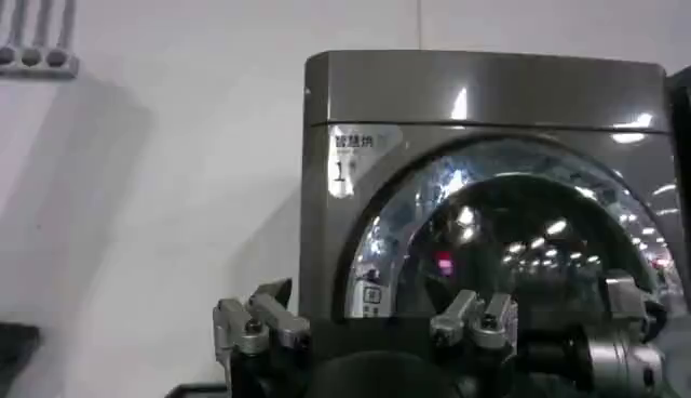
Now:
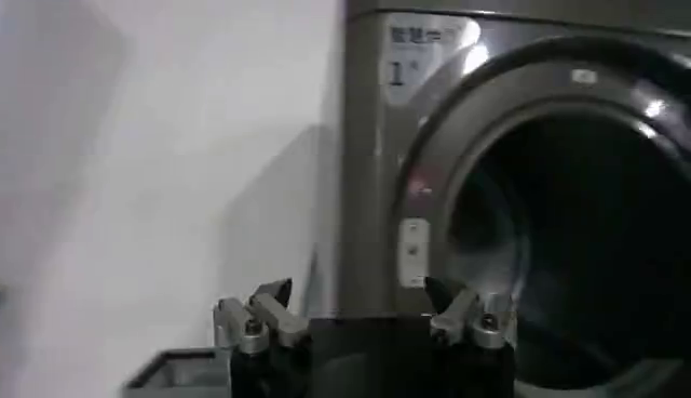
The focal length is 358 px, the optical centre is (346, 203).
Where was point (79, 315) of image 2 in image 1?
[107, 353]
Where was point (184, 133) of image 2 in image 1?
[196, 191]
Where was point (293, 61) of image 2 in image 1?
[290, 122]
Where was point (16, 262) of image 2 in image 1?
[57, 307]
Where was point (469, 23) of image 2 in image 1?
[394, 129]
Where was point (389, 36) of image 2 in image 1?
[334, 142]
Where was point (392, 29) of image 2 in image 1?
[336, 137]
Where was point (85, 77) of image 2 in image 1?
[116, 146]
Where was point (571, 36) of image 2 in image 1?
[479, 134]
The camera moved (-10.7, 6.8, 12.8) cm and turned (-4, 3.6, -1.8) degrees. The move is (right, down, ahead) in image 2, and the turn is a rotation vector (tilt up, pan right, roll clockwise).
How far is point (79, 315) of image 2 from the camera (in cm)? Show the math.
In image 1: (107, 353)
Lens distortion: small
With the camera's turn undone = (107, 353) rotated by (4, -3.6, 1.8) degrees = (76, 322)
Disparity in y = 322 - 315 = 7 px, too small to triangulate
Estimated depth ≈ 99.5 cm
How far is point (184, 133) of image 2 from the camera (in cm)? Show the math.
In image 1: (196, 191)
Lens distortion: small
With the camera's turn undone = (196, 191) rotated by (4, -3.6, 1.8) degrees = (169, 160)
Disparity in y = 160 - 133 = 27 px
Pixels from centre = 160 - 203 = -43 px
Depth = (focal length · move down - pixels from centre · move ahead) / disparity = (358 · 6.8 - (-43) · 12.8) / 27 = (2434.4 - (-550.4)) / 27 = 2984.8 / 27 = 110.5 cm
